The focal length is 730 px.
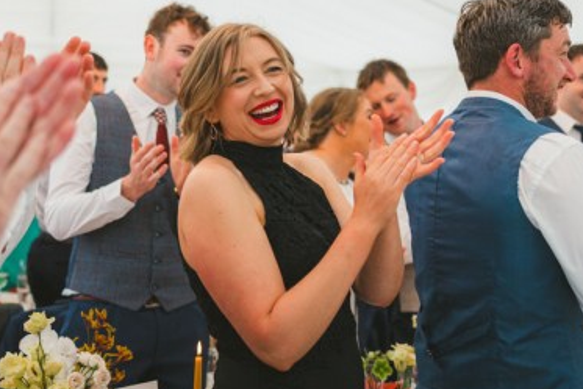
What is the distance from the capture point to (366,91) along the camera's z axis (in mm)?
3965

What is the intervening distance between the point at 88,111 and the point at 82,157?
0.17 m

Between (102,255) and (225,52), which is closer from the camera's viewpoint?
(225,52)

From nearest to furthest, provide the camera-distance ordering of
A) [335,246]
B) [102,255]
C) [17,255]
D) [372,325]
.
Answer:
[335,246] < [102,255] < [372,325] < [17,255]

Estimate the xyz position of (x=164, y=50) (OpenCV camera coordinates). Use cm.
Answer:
(-48, -54, 270)

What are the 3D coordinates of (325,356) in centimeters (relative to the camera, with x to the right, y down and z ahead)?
(7, 33, 151)

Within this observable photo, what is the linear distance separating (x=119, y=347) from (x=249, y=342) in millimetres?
898

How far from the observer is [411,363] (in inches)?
94.0

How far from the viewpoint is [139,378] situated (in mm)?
2550

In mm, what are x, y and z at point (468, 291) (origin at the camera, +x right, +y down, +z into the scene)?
(414, 226, 1744)

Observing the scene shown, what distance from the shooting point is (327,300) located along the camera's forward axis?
1.36 meters

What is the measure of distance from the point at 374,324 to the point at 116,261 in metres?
1.68

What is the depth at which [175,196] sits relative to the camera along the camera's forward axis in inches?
103

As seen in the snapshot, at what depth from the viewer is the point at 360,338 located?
12.4 feet

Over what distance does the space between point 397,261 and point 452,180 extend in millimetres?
267

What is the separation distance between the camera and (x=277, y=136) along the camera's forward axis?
1.60m

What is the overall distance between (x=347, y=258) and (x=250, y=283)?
19 centimetres

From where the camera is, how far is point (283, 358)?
138 centimetres

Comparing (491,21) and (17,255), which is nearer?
(491,21)

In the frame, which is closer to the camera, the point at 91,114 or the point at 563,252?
the point at 563,252

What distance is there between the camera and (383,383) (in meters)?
2.38

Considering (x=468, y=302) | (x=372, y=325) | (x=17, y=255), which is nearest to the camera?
(x=468, y=302)

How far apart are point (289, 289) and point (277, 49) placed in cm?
55
